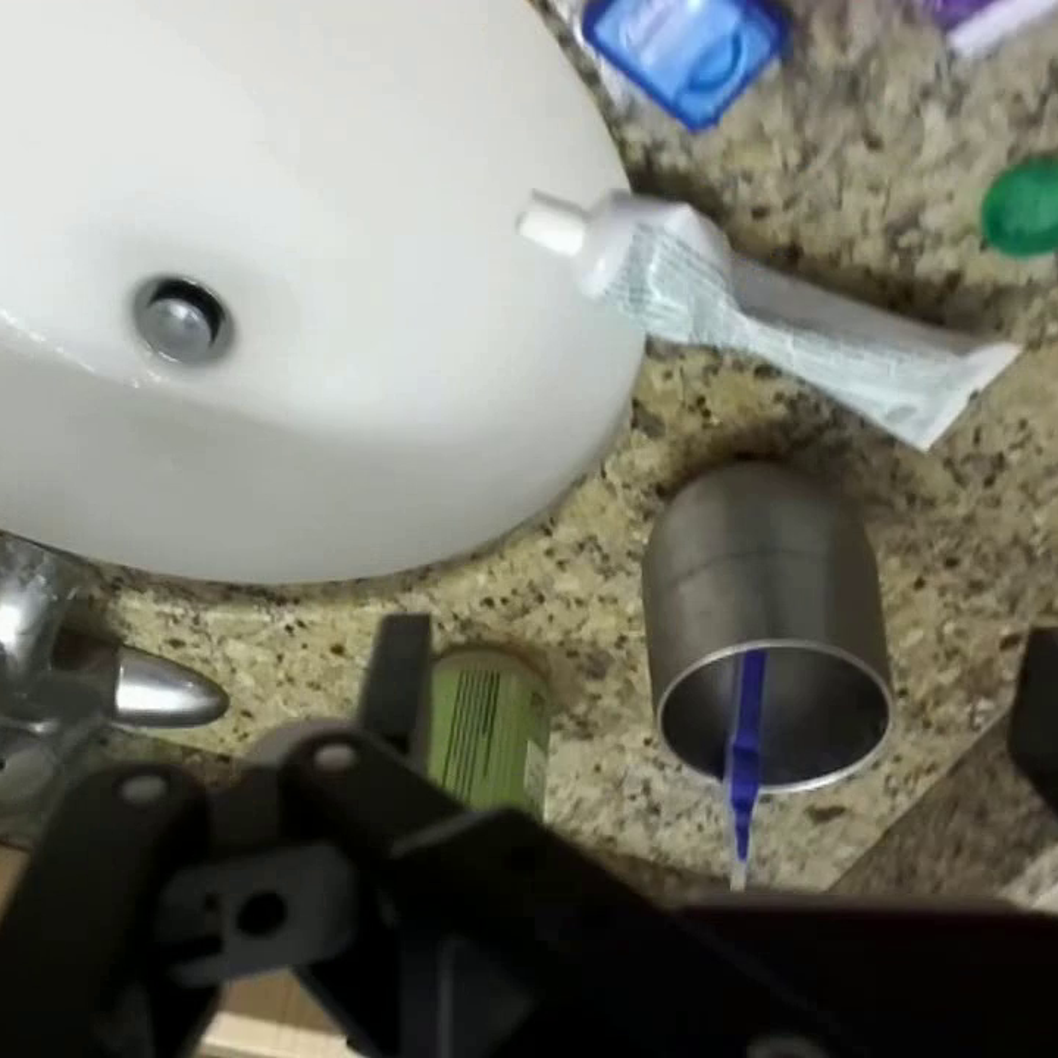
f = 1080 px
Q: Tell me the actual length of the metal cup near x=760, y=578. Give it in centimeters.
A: 12.9cm
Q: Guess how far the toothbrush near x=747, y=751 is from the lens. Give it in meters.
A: 0.399m
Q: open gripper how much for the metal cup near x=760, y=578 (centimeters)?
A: 8.4cm
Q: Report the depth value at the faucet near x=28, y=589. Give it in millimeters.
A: 433mm
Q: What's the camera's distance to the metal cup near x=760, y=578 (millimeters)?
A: 383mm
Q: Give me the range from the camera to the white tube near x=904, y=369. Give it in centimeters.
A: 38.5cm
